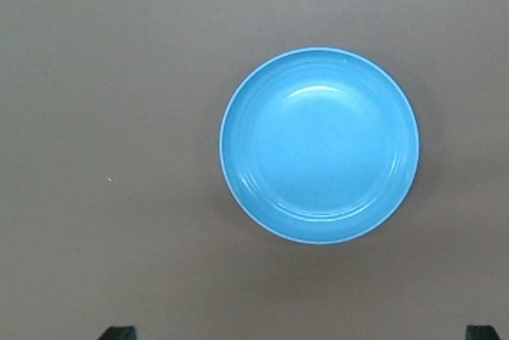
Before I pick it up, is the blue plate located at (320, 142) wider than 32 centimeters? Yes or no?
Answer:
No
